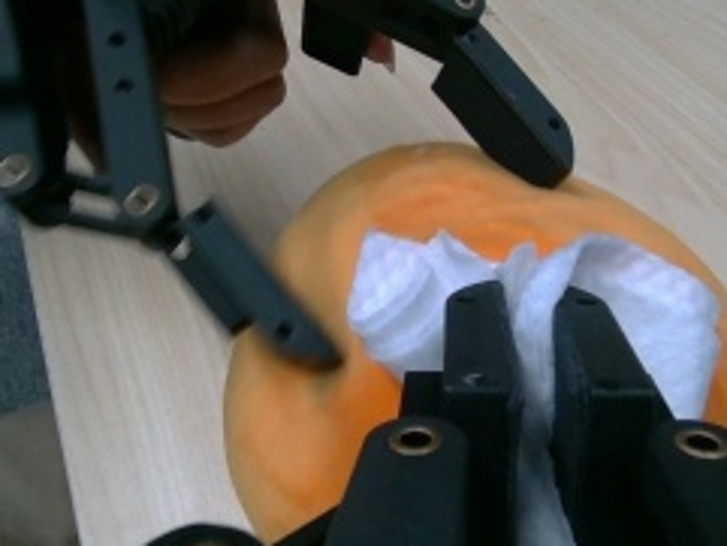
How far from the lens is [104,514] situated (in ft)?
0.698

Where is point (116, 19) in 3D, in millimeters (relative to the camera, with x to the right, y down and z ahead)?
(-48, -50, 139)

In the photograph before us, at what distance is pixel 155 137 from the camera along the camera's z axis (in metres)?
0.132

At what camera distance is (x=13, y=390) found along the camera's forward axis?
1093mm

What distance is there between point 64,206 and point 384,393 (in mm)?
73

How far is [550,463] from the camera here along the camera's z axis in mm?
83

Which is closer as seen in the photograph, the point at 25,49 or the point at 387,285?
the point at 387,285

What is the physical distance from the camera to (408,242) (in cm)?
11.4

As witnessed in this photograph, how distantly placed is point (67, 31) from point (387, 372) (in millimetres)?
105

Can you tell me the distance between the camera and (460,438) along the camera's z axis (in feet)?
0.216

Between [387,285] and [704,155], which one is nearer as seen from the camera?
[387,285]

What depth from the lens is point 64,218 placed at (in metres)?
0.133

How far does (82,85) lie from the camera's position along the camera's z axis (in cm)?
15.3

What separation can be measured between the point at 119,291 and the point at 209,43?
133mm

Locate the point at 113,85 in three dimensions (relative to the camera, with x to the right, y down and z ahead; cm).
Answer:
(-4.7, -3.6, 13.5)

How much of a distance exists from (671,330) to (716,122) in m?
0.235

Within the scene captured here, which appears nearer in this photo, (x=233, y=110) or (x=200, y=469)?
(x=233, y=110)

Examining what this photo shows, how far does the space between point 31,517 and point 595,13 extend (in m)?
0.379

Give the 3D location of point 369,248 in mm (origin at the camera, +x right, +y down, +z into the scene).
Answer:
(2, -4, 117)

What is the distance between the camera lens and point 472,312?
0.293ft

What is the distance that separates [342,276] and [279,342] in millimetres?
18

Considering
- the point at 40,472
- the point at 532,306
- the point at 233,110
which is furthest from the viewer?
the point at 40,472

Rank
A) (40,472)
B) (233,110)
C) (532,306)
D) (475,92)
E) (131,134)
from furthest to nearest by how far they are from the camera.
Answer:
(40,472) > (233,110) > (475,92) > (131,134) > (532,306)
